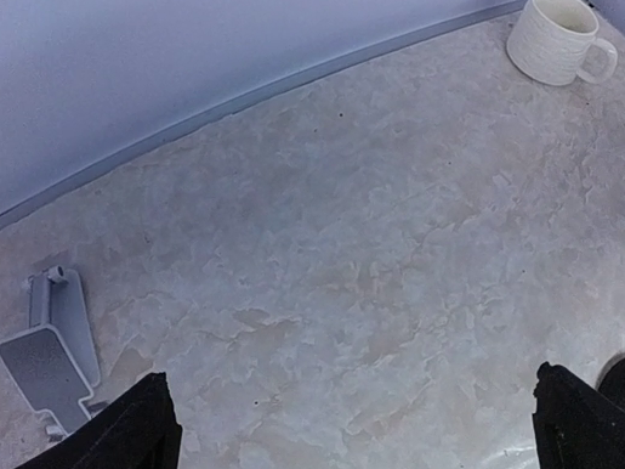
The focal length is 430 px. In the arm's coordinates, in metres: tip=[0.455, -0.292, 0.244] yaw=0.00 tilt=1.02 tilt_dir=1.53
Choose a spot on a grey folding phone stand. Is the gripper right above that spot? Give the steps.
Grey folding phone stand: pixel (50, 359)
Where the gripper would land: (337, 420)
Offset right in the image ≈ -0.215 m
Offset up in the image ≈ 0.021 m
Image right, in the arm's axes = (cos(yaw), sin(yaw)) = (cos(0.00), sin(0.00)) = (1.000, 0.000)
Image up, in the arm's axes = (-sin(yaw), cos(yaw)) = (0.000, 1.000)
Move = offset right × image right + offset up × image up = -0.215 × (1.000, 0.000) + 0.021 × (0.000, 1.000) = (-0.215, 0.021) m
Goal = tip + move = (0.455, -0.292) + (-0.215, 0.021) = (0.240, -0.271) m
Length of the move = √((-0.215)² + 0.021²) = 0.216 m
Lined up (within 0.02 m)? 0.216 ≥ 0.02, so no
